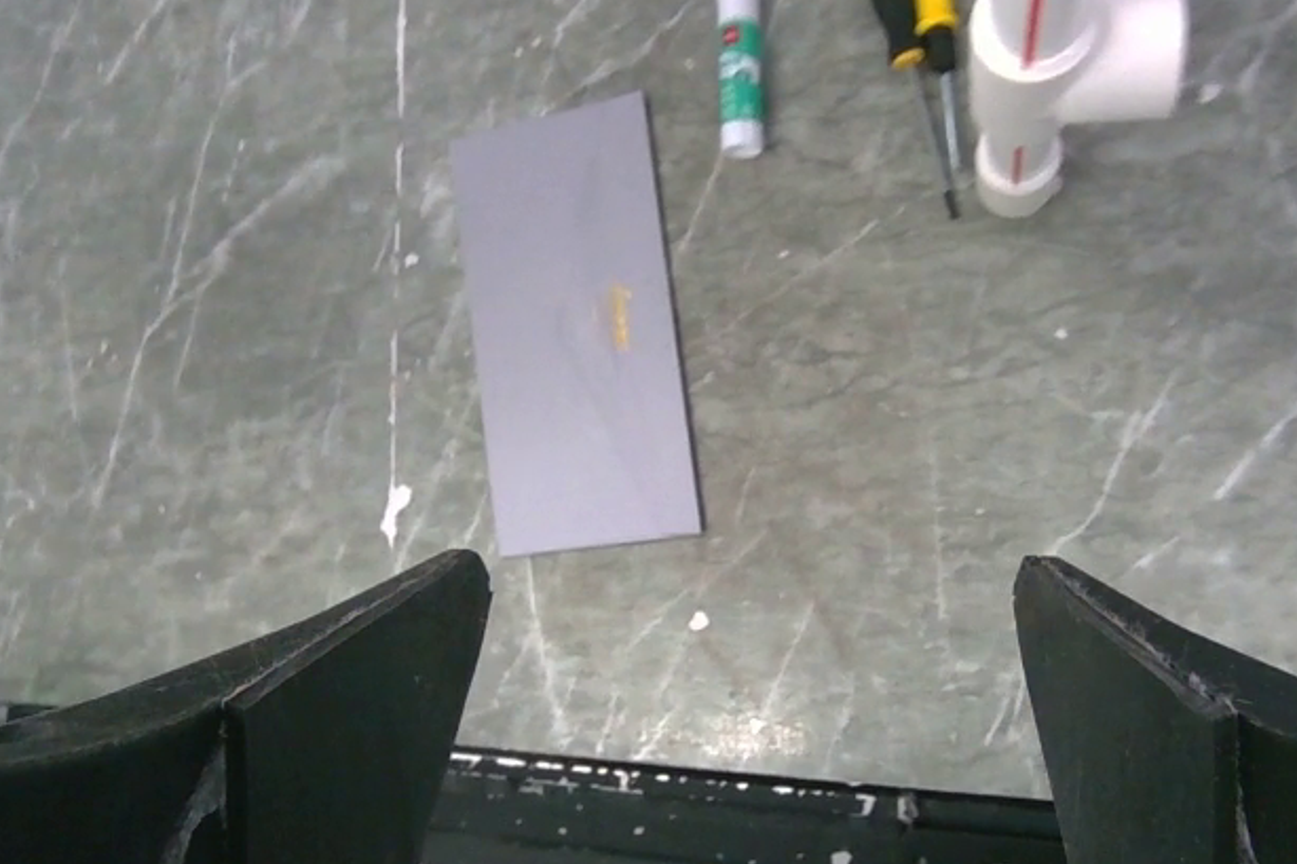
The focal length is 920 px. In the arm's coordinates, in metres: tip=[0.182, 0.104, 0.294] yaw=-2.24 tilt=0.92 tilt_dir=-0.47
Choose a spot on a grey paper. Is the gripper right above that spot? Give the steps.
Grey paper: at (554, 176)
Spot straight below the gripper: (929, 509)
Error right in the image ≈ -0.187 m
Error up in the image ≈ 0.167 m
Image right, in the arm's axes = (cos(yaw), sin(yaw)) = (cos(-2.24), sin(-2.24)) = (-0.620, -0.784)
Image up, in the arm's axes = (-sin(yaw), cos(yaw)) = (0.784, -0.620)
Move = error right · image right + error up · image up = -0.187 · (-0.620, -0.784) + 0.167 · (0.784, -0.620) = (0.247, 0.043) m
Goal = tip + move = (0.182, 0.104) + (0.247, 0.043) = (0.429, 0.147) m
Length of the move = √(0.247² + 0.043²) = 0.251 m
Lined up (within 0.02 m)? 0.251 ≥ 0.02, so no
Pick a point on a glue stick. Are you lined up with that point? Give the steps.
Glue stick: at (740, 7)
Spot straight below the gripper: (929, 509)
Error right in the image ≈ -0.086 m
Error up in the image ≈ 0.237 m
Image right, in the arm's axes = (cos(yaw), sin(yaw)) = (cos(-2.24), sin(-2.24)) = (-0.620, -0.784)
Image up, in the arm's axes = (-sin(yaw), cos(yaw)) = (0.784, -0.620)
Move = error right · image right + error up · image up = -0.086 · (-0.620, -0.784) + 0.237 · (0.784, -0.620) = (0.239, -0.080) m
Goal = tip + move = (0.182, 0.104) + (0.239, -0.080) = (0.421, 0.024) m
Length of the move = √(0.239² + (-0.080)²) = 0.252 m
Lined up (within 0.02 m)? 0.252 ≥ 0.02, so no
